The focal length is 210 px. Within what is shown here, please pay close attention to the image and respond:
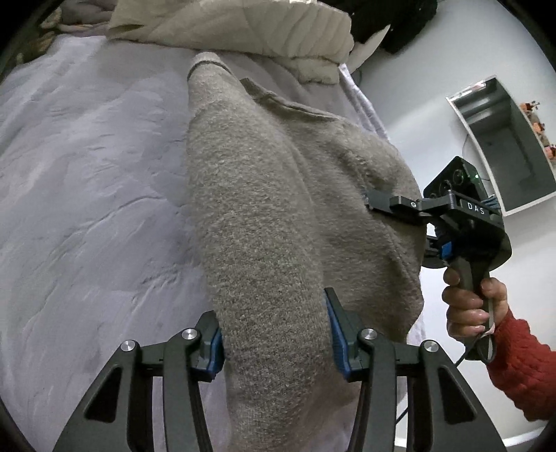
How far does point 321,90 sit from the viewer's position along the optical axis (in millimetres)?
387

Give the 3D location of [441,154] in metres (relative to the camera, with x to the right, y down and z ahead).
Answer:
(0.898, -0.447, 0.861)

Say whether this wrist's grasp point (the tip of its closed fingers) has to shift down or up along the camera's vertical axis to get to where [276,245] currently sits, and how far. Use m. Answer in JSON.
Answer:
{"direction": "up", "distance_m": 0.030}

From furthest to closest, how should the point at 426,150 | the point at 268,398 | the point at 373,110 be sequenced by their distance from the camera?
1. the point at 426,150
2. the point at 373,110
3. the point at 268,398

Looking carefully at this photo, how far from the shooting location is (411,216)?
0.157 metres

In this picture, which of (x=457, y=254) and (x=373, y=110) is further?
(x=373, y=110)

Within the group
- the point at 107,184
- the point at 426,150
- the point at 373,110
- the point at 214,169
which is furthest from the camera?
the point at 426,150

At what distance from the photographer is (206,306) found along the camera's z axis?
17.4 centimetres

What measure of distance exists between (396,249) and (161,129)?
26.1cm

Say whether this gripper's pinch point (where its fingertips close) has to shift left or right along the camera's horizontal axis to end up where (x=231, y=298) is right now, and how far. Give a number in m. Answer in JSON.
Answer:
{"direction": "left", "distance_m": 0.020}

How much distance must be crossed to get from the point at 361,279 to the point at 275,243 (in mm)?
85

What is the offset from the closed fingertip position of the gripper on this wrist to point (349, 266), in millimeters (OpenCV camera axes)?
(52, -12, 18)

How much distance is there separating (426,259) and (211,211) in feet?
0.762

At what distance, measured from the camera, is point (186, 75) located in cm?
21.1

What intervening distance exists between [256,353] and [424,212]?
0.537ft

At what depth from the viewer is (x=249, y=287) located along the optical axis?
0.089 meters

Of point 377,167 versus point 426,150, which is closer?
point 377,167

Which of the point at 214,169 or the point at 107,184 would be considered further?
the point at 107,184

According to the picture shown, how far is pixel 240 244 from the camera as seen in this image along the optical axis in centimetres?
9.4

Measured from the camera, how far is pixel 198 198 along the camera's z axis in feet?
0.329

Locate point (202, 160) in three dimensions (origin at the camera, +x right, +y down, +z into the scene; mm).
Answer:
(-40, -40, 103)

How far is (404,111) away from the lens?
1035 mm

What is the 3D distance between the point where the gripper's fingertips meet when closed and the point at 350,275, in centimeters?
5.5

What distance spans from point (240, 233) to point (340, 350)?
67 millimetres

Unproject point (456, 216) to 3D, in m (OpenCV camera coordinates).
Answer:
(0.146, -0.016, 0.130)

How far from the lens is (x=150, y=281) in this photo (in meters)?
0.152

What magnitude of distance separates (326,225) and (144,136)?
204 mm
